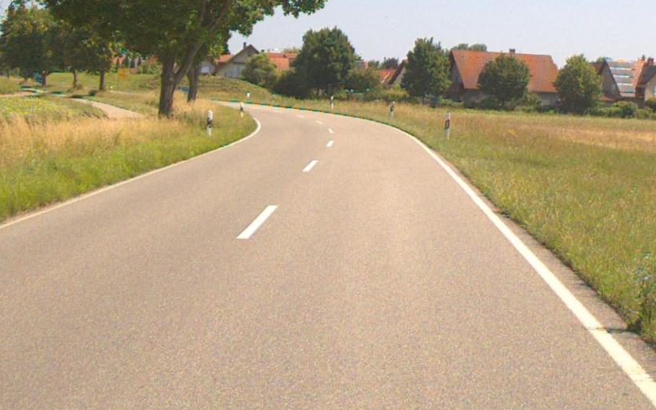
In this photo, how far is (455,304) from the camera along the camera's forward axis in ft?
30.9

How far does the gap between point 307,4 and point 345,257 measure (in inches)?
1640

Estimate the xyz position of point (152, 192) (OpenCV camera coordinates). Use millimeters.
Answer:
(-2684, -187, 19991)

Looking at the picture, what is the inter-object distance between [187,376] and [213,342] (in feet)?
2.99

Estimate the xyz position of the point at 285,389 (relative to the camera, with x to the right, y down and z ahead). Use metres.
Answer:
(-0.22, 0.91, 6.76)

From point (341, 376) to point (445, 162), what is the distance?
21567 mm

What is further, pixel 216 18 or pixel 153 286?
pixel 216 18

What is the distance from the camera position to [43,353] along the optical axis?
7745 millimetres

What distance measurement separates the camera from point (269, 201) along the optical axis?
1822cm

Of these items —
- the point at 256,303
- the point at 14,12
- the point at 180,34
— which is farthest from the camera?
the point at 180,34

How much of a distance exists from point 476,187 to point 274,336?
1348 centimetres

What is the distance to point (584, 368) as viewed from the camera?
7278 millimetres

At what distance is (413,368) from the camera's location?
24.0 ft

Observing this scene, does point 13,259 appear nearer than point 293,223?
Yes

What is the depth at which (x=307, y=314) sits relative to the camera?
9011 mm

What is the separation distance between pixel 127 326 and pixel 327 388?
2.22m

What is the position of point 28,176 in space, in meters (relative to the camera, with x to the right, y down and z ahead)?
(-4.27, -0.40, 18.63)

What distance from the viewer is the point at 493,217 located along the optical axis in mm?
15939

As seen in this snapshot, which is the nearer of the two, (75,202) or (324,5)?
(75,202)

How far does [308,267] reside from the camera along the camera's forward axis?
11516 millimetres

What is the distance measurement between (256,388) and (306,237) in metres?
6.81

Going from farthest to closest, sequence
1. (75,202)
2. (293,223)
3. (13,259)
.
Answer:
(75,202)
(293,223)
(13,259)

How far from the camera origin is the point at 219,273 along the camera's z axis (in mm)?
11085
